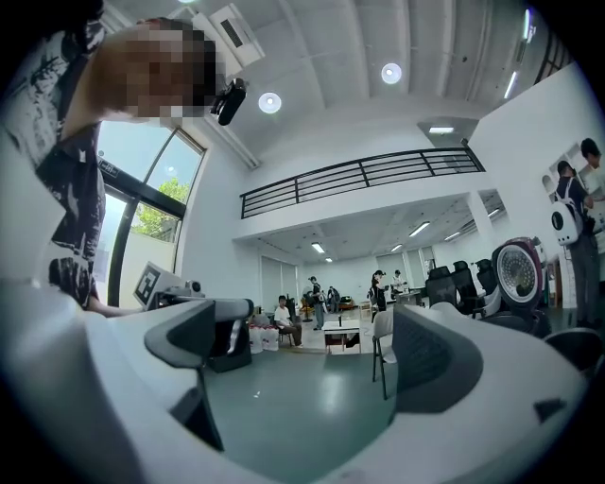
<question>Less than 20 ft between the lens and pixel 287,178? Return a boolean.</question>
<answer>True</answer>
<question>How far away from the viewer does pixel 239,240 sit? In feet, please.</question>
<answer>11 ft</answer>
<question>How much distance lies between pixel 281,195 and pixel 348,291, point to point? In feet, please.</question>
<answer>17 ft</answer>
